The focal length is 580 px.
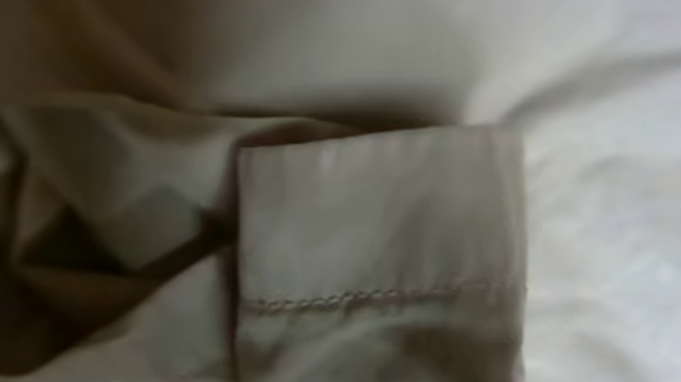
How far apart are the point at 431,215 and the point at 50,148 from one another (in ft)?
0.257

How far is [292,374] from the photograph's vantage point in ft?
0.317

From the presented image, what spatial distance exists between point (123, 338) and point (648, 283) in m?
0.136

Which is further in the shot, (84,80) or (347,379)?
(84,80)

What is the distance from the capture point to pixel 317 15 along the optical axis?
12.2cm

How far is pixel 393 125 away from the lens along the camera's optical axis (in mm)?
133

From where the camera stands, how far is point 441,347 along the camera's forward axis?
9.8 cm

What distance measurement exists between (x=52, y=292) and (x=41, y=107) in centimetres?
4.1

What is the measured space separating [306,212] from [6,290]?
3.12 inches

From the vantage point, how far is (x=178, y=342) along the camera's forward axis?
0.114 metres

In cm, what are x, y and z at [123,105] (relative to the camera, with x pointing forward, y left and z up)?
(11.5, 4.4, 1.7)

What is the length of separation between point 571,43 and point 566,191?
36 mm

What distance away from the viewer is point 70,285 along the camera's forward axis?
0.403 ft

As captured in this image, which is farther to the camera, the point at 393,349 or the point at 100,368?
the point at 100,368

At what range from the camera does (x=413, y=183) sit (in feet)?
0.333

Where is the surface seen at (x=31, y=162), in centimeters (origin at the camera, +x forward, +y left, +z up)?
(12.0, 6.6, 0.6)

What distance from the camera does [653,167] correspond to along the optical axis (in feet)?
0.481

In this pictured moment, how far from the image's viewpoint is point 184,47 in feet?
0.394

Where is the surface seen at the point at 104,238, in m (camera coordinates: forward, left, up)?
(0.119, 0.050, -0.010)

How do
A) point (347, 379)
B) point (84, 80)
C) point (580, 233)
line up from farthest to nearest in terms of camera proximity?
1. point (580, 233)
2. point (84, 80)
3. point (347, 379)

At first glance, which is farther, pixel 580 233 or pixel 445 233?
pixel 580 233

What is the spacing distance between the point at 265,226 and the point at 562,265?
0.090m

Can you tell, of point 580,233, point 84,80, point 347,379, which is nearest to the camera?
point 347,379
